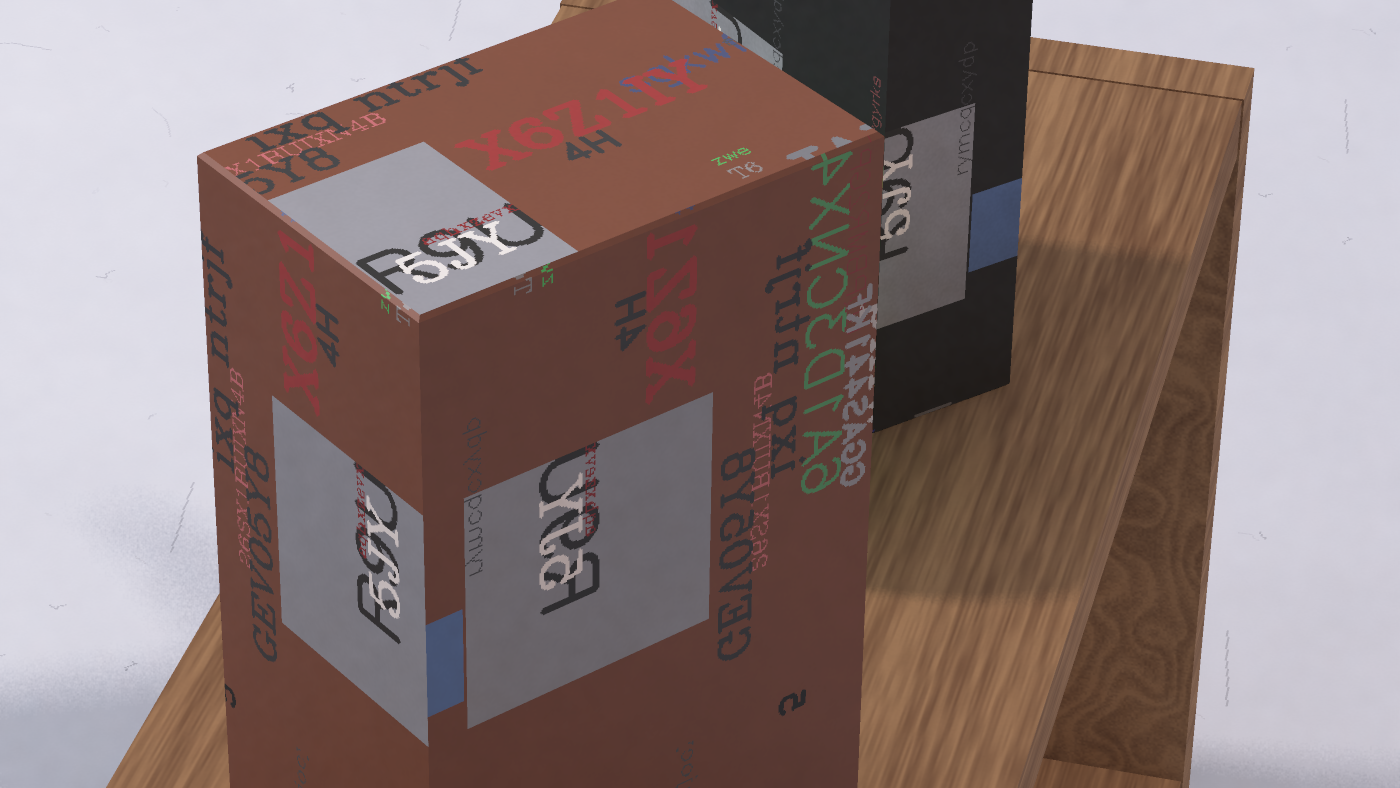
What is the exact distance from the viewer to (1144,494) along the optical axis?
1192mm

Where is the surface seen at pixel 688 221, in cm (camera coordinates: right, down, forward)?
(-0.2, -2.7, 75.6)

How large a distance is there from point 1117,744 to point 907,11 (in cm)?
33.9

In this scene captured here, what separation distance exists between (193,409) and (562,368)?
0.66 metres

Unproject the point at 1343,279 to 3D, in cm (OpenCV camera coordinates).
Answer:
(19.9, -3.5, 147.0)

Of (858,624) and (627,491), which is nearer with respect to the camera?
(627,491)

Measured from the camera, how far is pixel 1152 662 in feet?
4.00

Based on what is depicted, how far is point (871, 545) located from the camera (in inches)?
38.27

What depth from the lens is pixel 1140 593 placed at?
3.965ft

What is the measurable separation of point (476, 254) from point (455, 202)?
16 millimetres

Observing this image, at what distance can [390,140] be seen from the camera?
2.532ft

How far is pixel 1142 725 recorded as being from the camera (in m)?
1.23

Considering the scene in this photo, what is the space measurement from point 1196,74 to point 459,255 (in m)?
0.42

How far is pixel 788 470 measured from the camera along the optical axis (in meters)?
0.80

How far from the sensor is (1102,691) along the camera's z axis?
122.8 cm

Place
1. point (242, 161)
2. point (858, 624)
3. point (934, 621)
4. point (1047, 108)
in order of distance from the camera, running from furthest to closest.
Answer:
point (1047, 108), point (934, 621), point (858, 624), point (242, 161)

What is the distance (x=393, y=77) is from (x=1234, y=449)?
1.091ft

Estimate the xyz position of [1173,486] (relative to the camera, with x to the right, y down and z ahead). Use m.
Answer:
(0.118, 0.023, 1.188)

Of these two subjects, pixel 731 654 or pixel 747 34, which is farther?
pixel 747 34

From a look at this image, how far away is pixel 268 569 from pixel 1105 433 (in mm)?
262

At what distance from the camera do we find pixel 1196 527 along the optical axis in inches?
46.97

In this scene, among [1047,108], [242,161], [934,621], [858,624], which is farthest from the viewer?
[1047,108]
